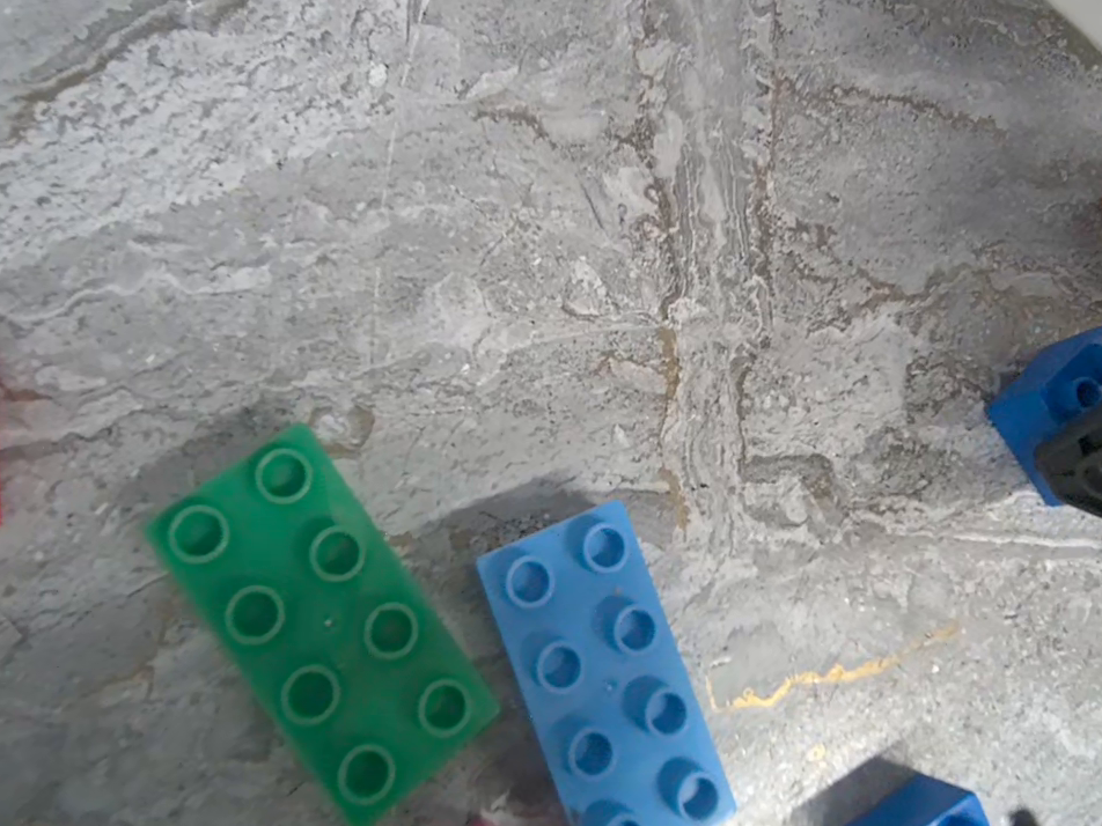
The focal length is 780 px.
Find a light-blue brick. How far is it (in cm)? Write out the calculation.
Pixel: (604, 690)
Opposite edges: (533, 725), (686, 668)
Apparent size = sqrt((686 - 533)^2 + (725 - 668)^2) = 163 px
Physical size: about 3.2 cm
Depth = focal length * physical size / apparent size = 780 * 3.2 / 163 = 15.3 cm
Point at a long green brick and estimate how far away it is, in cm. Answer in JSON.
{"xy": [320, 626], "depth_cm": 13.9}
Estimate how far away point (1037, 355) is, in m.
0.210
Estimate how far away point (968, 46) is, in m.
0.228
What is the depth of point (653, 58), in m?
0.199
